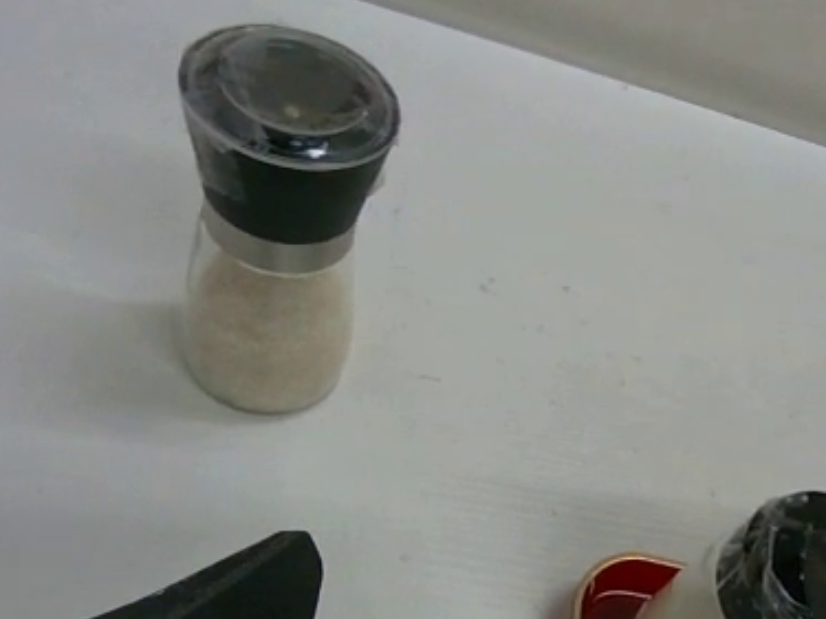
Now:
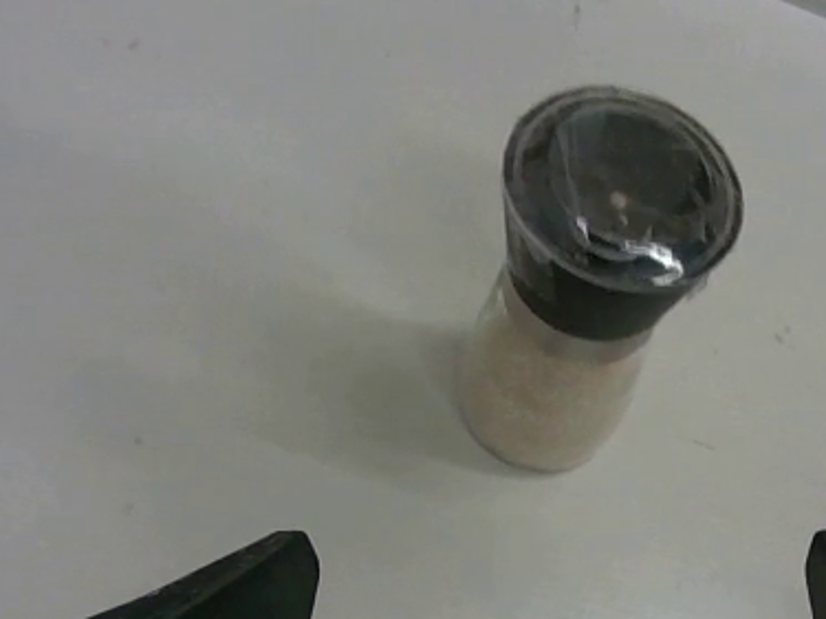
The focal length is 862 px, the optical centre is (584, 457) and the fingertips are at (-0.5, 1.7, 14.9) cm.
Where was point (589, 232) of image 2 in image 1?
[265, 128]
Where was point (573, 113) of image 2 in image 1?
[237, 41]
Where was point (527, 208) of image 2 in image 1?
[205, 109]
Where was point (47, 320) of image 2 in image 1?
out of view
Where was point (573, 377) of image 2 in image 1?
[289, 305]
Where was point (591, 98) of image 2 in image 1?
[251, 31]
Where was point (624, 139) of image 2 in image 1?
[286, 58]
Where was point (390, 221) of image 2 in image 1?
[87, 219]
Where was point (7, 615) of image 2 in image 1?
out of view
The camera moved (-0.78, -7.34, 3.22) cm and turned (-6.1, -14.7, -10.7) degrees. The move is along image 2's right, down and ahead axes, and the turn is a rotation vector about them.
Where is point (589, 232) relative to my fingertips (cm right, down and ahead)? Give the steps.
Same point in image 1: (265, 128)
Lens distortion: small
Without the rotation = (265, 128) rotated by (6.1, 14.7, 10.7) degrees = (562, 4)
Parallax in y = 4 − 232 = -228 px
Pixels from centre = 4 − 457 = -453 px
Depth = (focal length × move down − pixels from centre × move ahead) / parallax = (862 × (-7.34) − (-453) × 3.22) / (-228) = (-6327.08 − (-1458.66)) / (-228) = -4868.42 / (-228) = 21.4 cm
Right of the camera = (x − centre x) × depth / focal length = (589 − 584) × 21.4 / 862 = 0.1 cm
Down from the camera = (y − centre y) × depth / focal length = (232 − 457) × 21.4 / 862 = -5.6 cm
From the fingertips = (right, down, depth) − fingertips = (0.1, -5.6, 21.4) − (-0.5, 1.7, 14.9) = (0.6, -7.3, 6.5) cm
Between the fingers? no
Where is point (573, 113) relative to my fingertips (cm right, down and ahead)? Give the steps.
Same point in image 1: (237, 41)
Lens distortion: small
Without the rotation = (237, 41) rotated by (6.1, 14.7, 10.7) degrees = (550, -89)
Parallax in y = -89 − 113 = -202 px
Pixels from centre = -89 − 457 = -546 px
Depth = (focal length × move down − pixels from centre × move ahead) / parallax = (862 × (-7.34) − (-546) × 3.22) / (-202) = (-6327.08 − (-1758.12)) / (-202) = -4568.96 / (-202) = 22.6 cm
Right of the camera = (x − centre x) × depth / focal length = (573 − 584) × 22.6 / 862 = -0.3 cm
Down from the camera = (y − centre y) × depth / focal length = (113 − 457) × 22.6 / 862 = -9.0 cm
From the fingertips = (right, down, depth) − fingertips = (-0.3, -9.0, 22.6) − (-0.5, 1.7, 14.9) = (0.2, -10.7, 7.7) cm
Between the fingers? no
